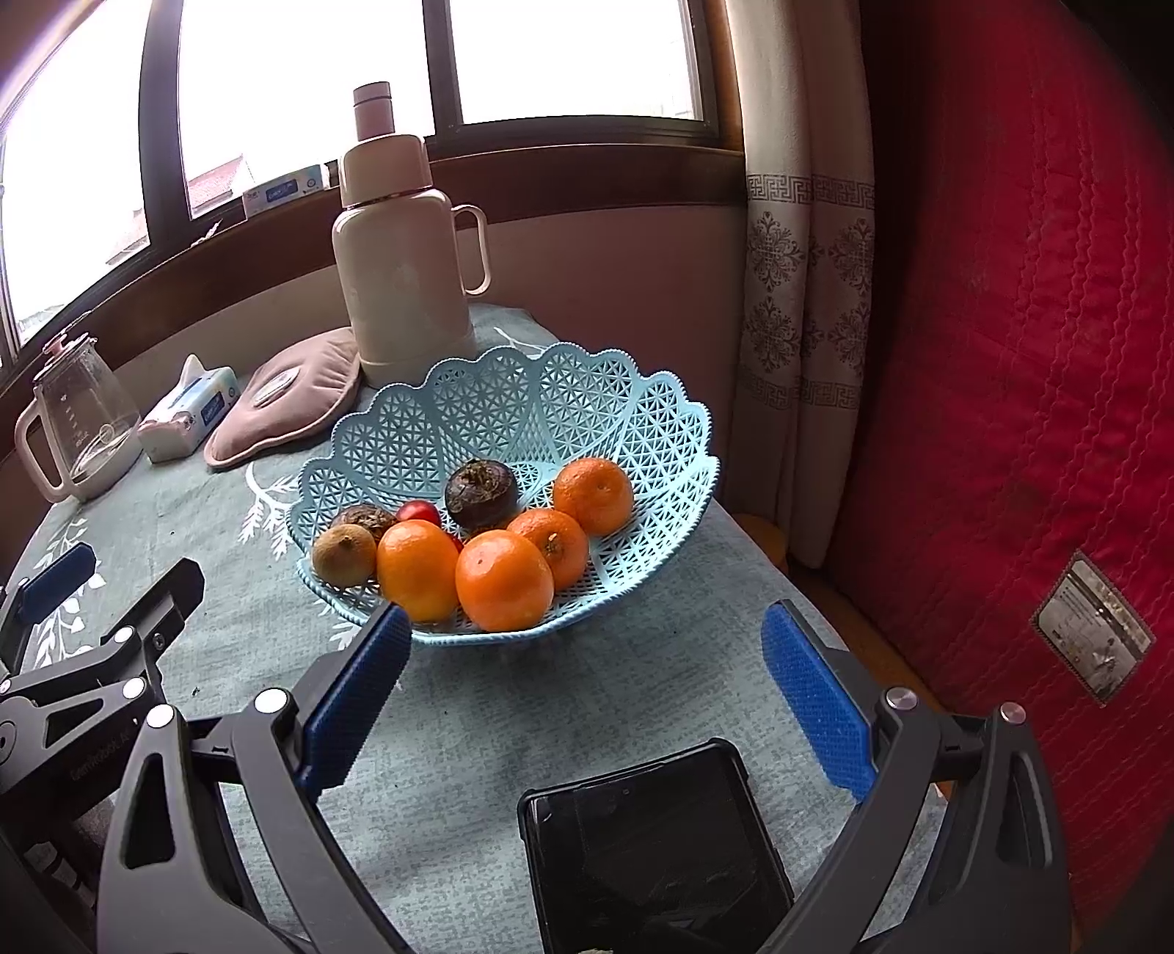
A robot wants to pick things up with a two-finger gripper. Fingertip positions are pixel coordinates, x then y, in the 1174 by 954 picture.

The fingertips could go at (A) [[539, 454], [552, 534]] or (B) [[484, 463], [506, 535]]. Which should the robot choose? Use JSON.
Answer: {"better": "B", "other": "misses"}

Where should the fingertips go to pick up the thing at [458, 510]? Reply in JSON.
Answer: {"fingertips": [[428, 522], [542, 486]]}

